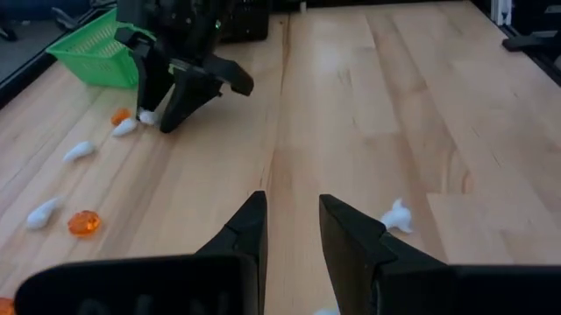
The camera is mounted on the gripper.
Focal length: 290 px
Split the photo with one vertical cut so the orange trinket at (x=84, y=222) and the white ghost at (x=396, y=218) land in different parts: is the white ghost in the left or right part? Answer in JSON.
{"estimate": "right"}
If a robot used the white ghost's position as its estimate of where the orange trinket is, which way would that estimate be off in the image, right or left? Answer in JSON.
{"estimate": "right"}
